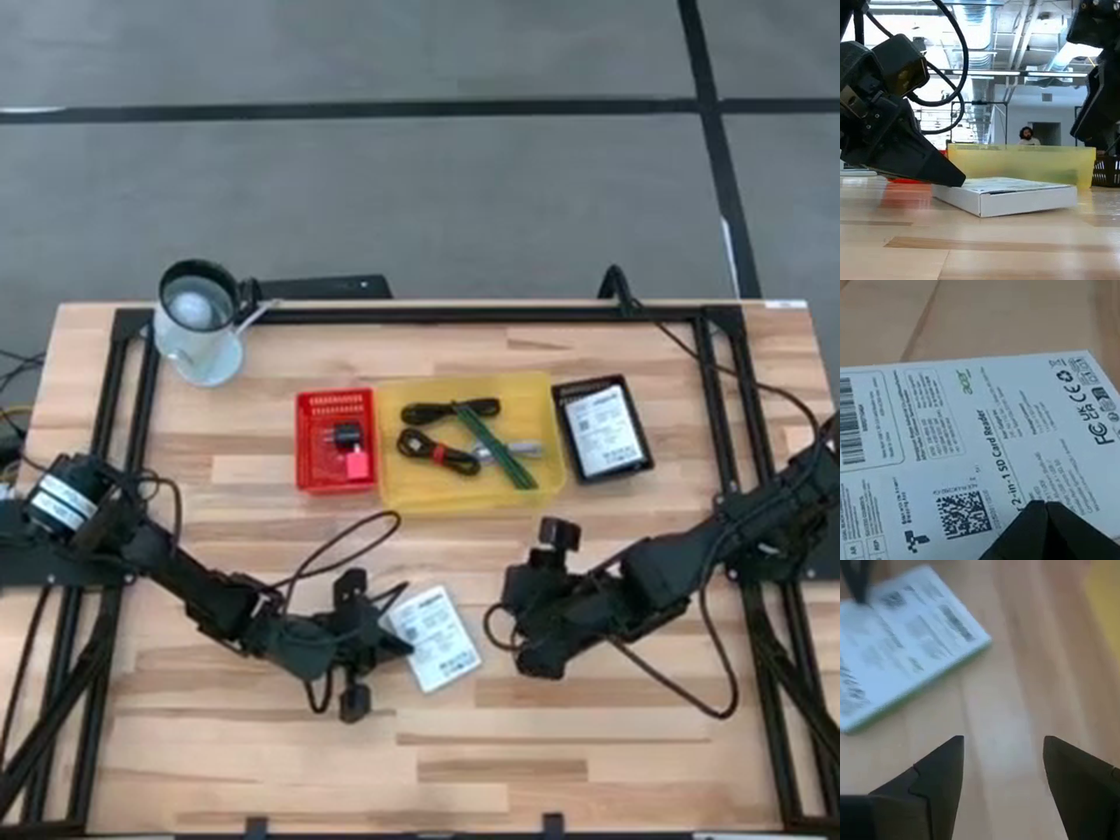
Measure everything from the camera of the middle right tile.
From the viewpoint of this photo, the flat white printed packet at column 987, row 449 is 12 centimeters away.
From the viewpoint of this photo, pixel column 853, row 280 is 18 centimeters away.
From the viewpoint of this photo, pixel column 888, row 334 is 16 centimeters away.
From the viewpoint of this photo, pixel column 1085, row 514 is 11 centimeters away.
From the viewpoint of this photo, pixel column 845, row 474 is 11 centimeters away.
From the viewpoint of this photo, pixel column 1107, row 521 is 11 centimeters away.
